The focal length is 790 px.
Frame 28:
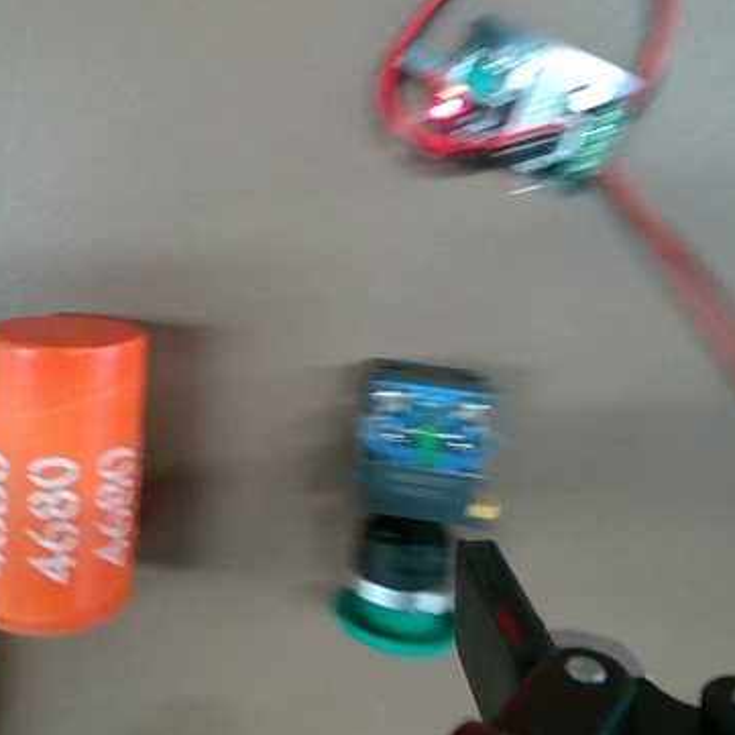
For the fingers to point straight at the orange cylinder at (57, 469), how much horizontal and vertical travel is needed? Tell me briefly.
Shift it 4.5 cm to the left and 0.7 cm up.
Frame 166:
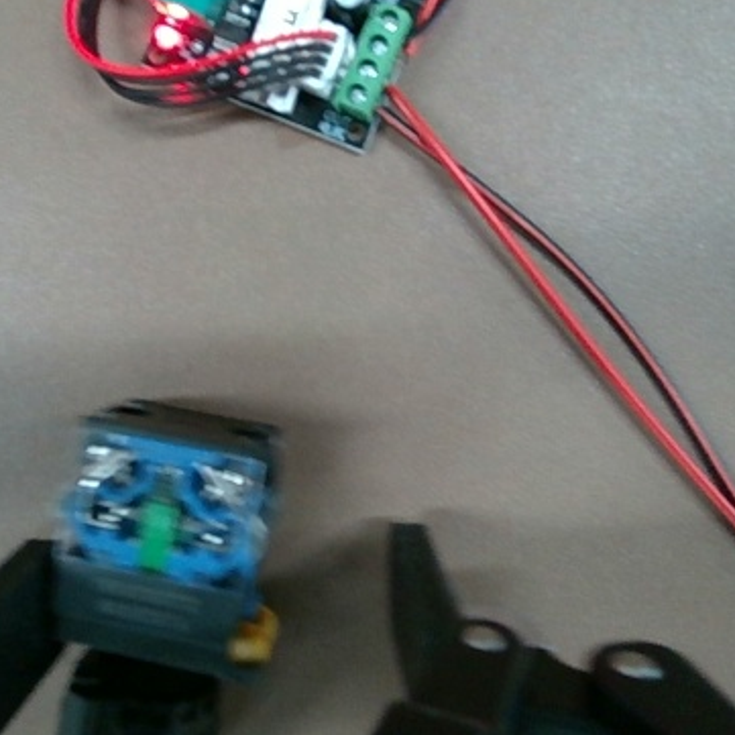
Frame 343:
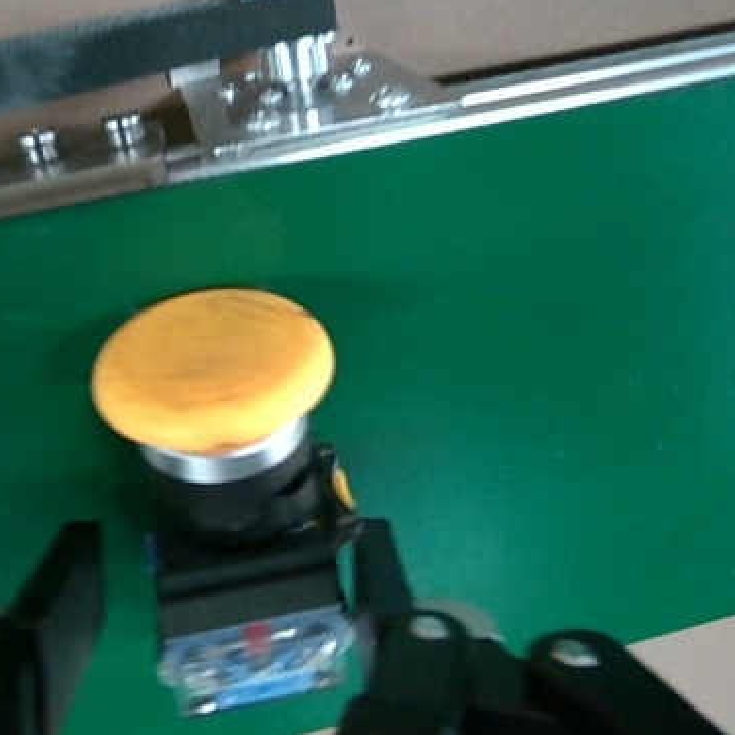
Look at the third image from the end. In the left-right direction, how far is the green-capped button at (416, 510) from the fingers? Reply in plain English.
4.9 cm to the right to line up with the green-capped button at (416, 510).
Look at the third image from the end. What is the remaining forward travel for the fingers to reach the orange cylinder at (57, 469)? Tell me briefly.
Something like 3.7 cm.
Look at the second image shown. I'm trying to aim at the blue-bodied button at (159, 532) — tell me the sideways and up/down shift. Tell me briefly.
About 0.9 cm to the left and 2.1 cm up.
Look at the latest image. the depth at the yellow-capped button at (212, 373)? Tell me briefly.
Roughly 13.3 cm.
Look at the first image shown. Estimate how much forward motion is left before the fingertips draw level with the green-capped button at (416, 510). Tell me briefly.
5.6 cm ahead.
